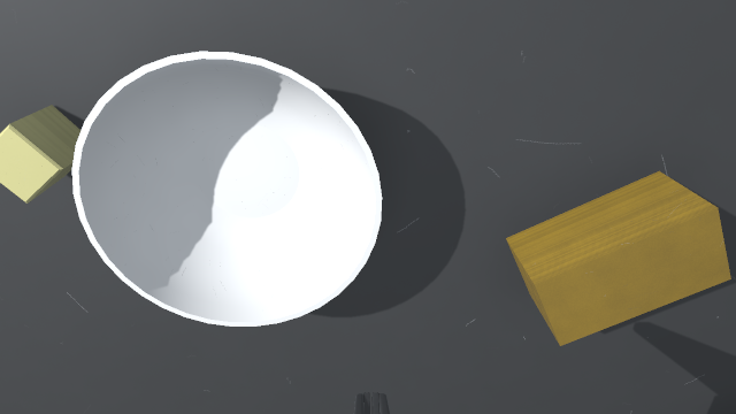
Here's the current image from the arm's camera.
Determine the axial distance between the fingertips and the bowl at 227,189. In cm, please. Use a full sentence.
Depth-wise, along the approach, the bowl at 227,189 lies in front of the fingers by 15.8 centimetres.
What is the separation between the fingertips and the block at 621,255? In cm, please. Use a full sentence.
The Euclidean distance from the gripper fingertips to the block at 621,255 is 18.1 centimetres.
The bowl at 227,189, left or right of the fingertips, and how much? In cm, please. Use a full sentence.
Taken left-right from the claw, the bowl at 227,189 is located 7.6 centimetres to the left.
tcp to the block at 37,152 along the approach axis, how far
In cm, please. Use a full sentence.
The remaining forward travel before the fingers are even with the block at 37,152 is 12.3 centimetres.
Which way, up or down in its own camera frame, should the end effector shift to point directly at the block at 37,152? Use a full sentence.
From the wrist cam's viewpoint, getting the tool on the block at 37,152 means going up.
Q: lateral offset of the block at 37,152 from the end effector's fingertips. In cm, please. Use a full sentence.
Lining my fingers up with the block at 37,152 takes a sideways move of 15.1 centimetres to the left.
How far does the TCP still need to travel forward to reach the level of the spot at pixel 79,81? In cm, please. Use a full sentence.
The forward distance from the fingertips along the tool axis to the spot at pixel 79,81 is 16.1 centimetres.
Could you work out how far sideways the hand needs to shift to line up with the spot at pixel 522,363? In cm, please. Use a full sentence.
Laterally, the spot at pixel 522,363 lies away from the gripper tips by 11.6 centimetres to the right.
